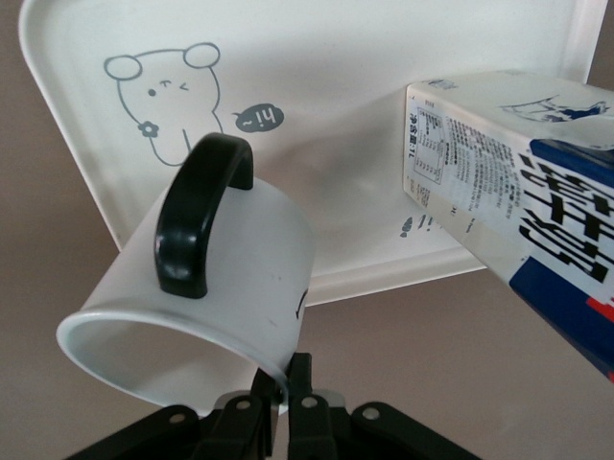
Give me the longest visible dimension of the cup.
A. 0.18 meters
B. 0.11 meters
B

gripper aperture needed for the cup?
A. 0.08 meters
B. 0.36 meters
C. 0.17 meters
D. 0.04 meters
A

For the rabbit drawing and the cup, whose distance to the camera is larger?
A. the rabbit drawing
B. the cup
A

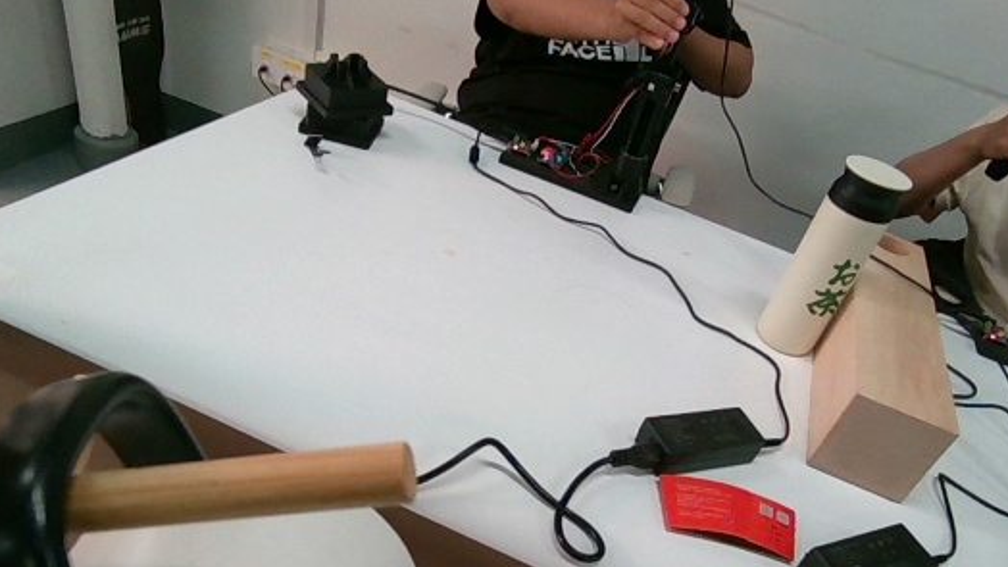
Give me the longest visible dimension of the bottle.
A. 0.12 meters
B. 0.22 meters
B

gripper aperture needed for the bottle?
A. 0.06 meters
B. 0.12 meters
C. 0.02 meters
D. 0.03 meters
A

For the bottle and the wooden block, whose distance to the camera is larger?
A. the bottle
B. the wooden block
A

